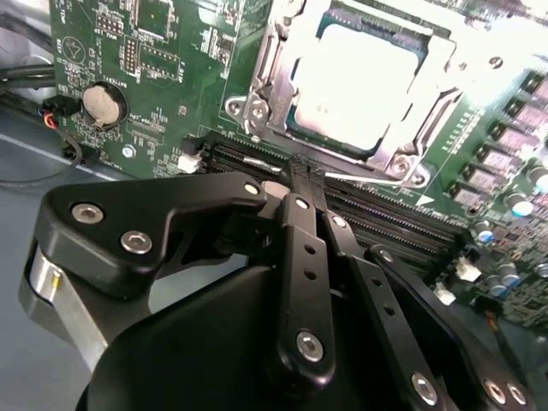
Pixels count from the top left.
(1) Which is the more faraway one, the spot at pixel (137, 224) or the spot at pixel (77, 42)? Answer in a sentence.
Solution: The spot at pixel (77, 42) is deeper.
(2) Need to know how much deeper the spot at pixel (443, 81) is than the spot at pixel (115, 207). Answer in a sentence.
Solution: The gap is 5.6cm.
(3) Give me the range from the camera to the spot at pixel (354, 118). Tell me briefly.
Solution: Estimated at 14.5cm.
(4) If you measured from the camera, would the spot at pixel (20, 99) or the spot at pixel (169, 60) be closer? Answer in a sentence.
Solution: It's the spot at pixel (169, 60).
